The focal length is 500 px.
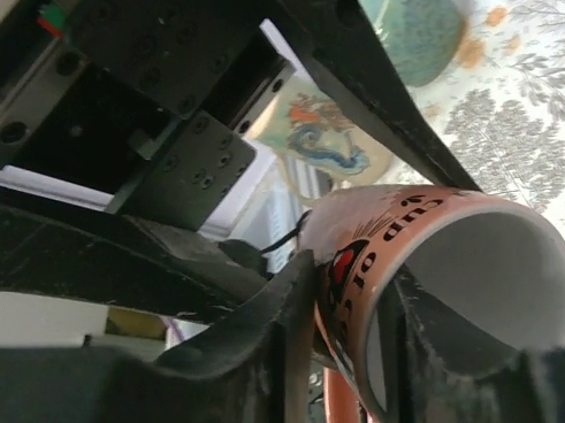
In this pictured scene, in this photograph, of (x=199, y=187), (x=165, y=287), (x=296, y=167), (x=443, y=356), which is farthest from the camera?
(x=296, y=167)

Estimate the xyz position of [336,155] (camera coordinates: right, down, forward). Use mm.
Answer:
(57, -58, 510)

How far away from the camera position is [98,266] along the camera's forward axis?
12.8 cm

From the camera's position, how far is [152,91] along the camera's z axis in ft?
0.436

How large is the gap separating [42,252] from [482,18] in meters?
0.447

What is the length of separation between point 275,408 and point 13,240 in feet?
0.226

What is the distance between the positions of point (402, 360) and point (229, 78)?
0.411 ft

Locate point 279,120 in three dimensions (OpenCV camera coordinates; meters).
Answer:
(-0.002, -0.088, 0.481)

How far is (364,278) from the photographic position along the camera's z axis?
0.388 ft

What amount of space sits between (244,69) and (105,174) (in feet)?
0.199

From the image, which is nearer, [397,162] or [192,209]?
[192,209]

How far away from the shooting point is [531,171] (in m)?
0.350

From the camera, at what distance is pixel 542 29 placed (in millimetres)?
374

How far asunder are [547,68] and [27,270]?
37.7cm

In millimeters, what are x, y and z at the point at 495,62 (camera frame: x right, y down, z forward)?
(187, -131, 413)

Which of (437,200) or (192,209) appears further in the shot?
(192,209)

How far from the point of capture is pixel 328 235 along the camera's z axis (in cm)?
14.9

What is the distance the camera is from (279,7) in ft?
0.399

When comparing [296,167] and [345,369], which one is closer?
[345,369]

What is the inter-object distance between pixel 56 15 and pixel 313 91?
1.293 ft

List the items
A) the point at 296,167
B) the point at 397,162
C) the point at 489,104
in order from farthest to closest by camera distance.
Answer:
the point at 296,167 > the point at 397,162 > the point at 489,104

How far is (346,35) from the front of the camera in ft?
0.424

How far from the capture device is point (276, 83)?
0.188m
